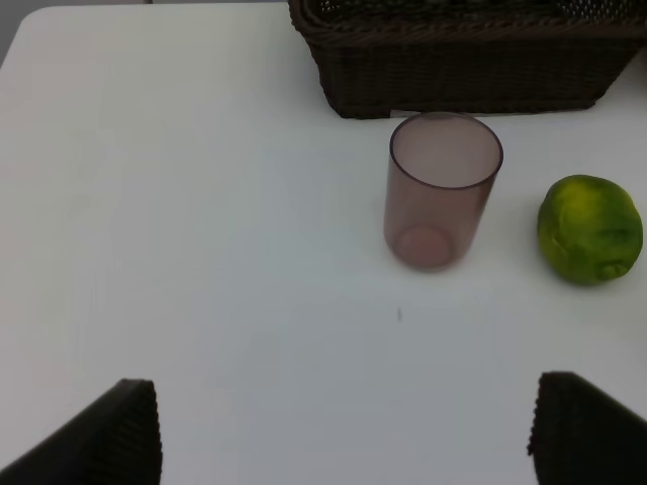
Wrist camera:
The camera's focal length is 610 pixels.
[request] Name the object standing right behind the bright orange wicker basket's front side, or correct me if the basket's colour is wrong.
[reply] The basket is dark brown, not orange.
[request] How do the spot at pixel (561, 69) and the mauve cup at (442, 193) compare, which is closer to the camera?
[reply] mauve cup at (442, 193)
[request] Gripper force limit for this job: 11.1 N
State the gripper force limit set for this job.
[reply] 11.1 N
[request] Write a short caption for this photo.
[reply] Items on a white tabletop
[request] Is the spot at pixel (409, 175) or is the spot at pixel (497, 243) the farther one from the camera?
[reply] spot at pixel (497, 243)
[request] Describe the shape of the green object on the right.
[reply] It is roundish and slightly lumpy.
